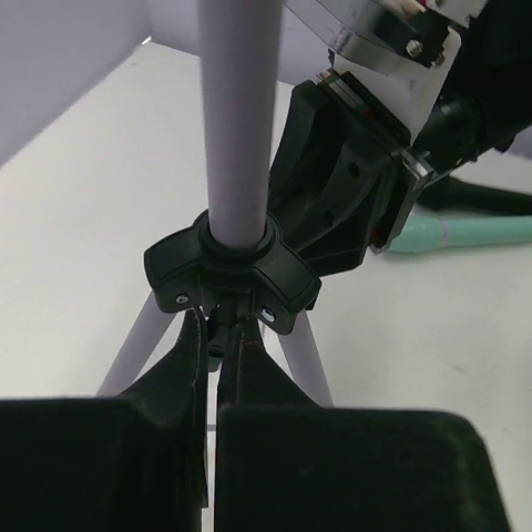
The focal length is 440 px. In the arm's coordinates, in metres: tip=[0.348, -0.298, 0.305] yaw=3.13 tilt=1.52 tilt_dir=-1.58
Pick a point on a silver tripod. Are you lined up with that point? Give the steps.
Silver tripod: pixel (239, 30)
Where the gripper would land, going straight down: (229, 488)
Offset right in the image ≈ 0.003 m
Offset up in the image ≈ 0.011 m
Image right, in the arm's axes = (cos(yaw), sin(yaw)) = (cos(3.13), sin(3.13)) = (-1.000, 0.012)
Image up, in the arm's axes = (-sin(yaw), cos(yaw)) = (-0.012, -1.000)
Move = offset right × image right + offset up × image up = 0.003 × (-1.000, 0.012) + 0.011 × (-0.012, -1.000) = (-0.003, -0.011) m
Target = tip + move = (0.348, -0.298) + (-0.003, -0.011) = (0.345, -0.309) m
Distance to move = √((-0.003)² + (-0.011)²) = 0.011 m
Lined up (within 0.02 m)? 0.011 < 0.02, so yes
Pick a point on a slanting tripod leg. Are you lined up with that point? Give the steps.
Slanting tripod leg: pixel (299, 346)
Where the gripper would land, going straight down: (229, 488)
Offset right in the image ≈ 0.027 m
Offset up in the image ≈ 0.001 m
Image right, in the arm's axes = (cos(yaw), sin(yaw)) = (cos(3.13), sin(3.13)) = (-1.000, 0.012)
Image up, in the arm's axes = (-sin(yaw), cos(yaw)) = (-0.012, -1.000)
Move = offset right × image right + offset up × image up = 0.027 × (-1.000, 0.012) + 0.001 × (-0.012, -1.000) = (-0.027, -0.001) m
Target = tip + move = (0.348, -0.298) + (-0.027, -0.001) = (0.321, -0.299) m
Distance to move = √((-0.027)² + (-0.001)²) = 0.027 m
Lined up (within 0.02 m)? 0.027 ≥ 0.02, so no
